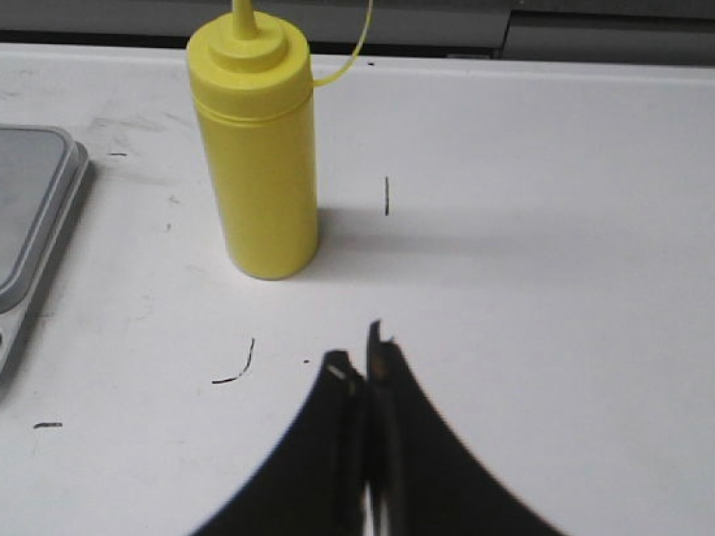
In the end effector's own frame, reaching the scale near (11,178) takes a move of 22.8 cm to the left, 5.1 cm down and 30.5 cm forward.
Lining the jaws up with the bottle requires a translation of 5.2 cm to the left and 2.9 cm up.
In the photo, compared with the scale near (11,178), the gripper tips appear lower.
